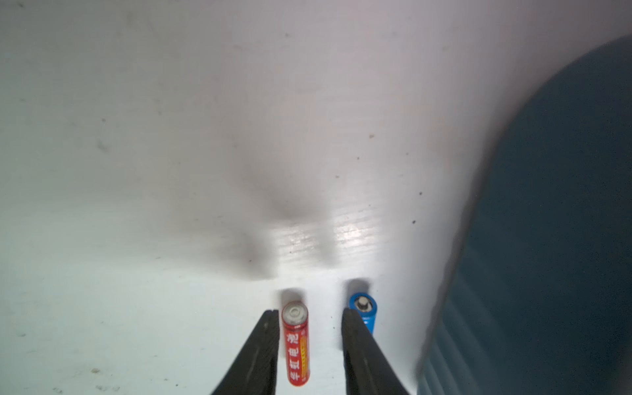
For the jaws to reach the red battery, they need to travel 9 mm left, 22 mm down and 3 mm forward.
